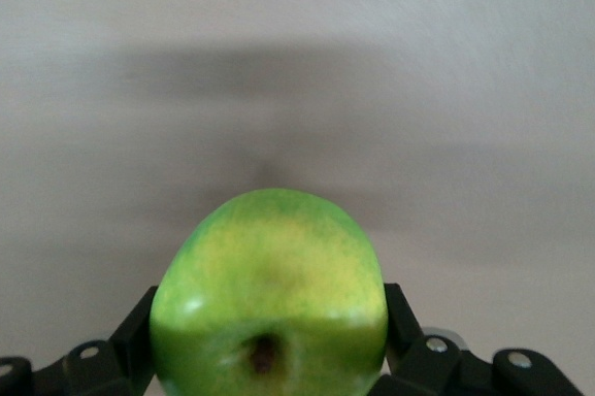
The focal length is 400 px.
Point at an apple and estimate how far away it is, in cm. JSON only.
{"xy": [270, 300], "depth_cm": 10.8}
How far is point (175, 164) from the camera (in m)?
0.26
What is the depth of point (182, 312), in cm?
11.1
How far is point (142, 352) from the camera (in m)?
0.12
